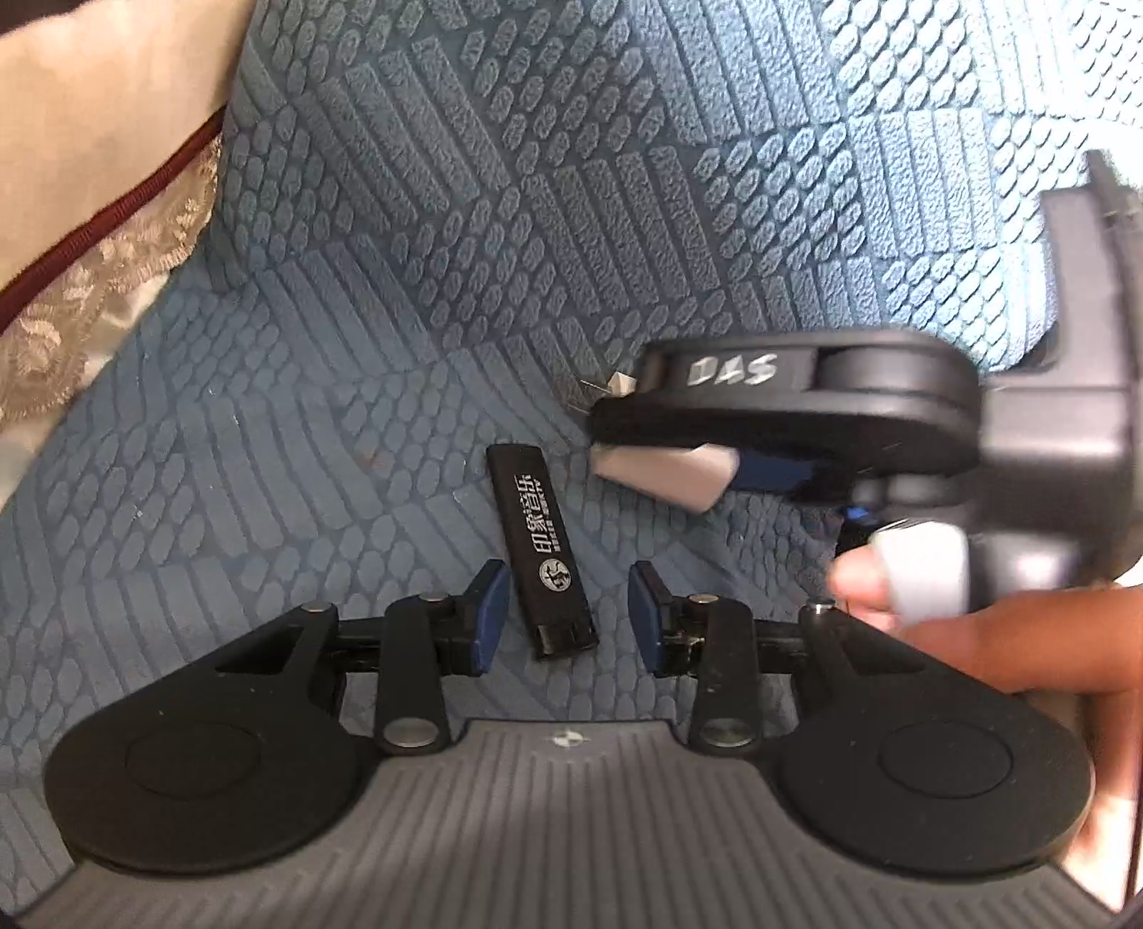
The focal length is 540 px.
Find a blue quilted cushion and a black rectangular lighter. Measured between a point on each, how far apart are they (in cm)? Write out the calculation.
Blue quilted cushion: at (644, 215), depth ≈ 18.1 cm
Black rectangular lighter: at (543, 551), depth ≈ 18.1 cm
Offset across the image ≈ 12.5 cm
Depth offset = 18.1 − 18.1 = 0.0 cm
Total distance = √(offset across the image² + depth offset²) = √(12.5² + 0.0²) = 12.5 cm
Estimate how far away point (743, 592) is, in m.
0.221
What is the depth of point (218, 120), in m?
0.139
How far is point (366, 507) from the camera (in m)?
0.166
